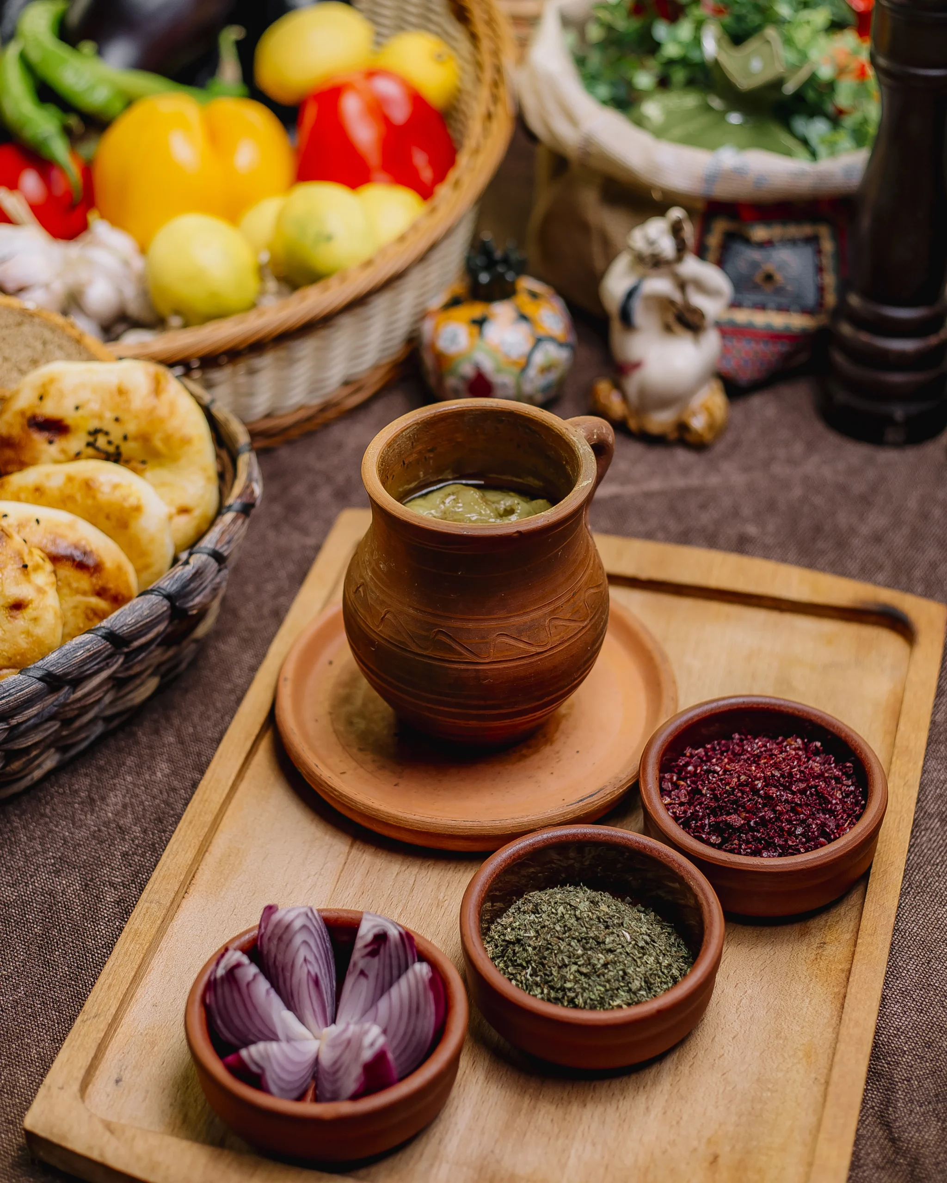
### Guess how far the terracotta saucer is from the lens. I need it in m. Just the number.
0.687

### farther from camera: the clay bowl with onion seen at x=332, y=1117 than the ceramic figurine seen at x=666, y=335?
No.

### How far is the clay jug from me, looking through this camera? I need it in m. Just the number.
0.633

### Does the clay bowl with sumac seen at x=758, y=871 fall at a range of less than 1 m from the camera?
Yes.

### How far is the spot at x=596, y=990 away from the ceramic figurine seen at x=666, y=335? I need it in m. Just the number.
0.468

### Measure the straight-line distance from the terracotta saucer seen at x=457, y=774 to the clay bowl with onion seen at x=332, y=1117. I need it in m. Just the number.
0.171

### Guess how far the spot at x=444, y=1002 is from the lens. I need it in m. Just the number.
0.579

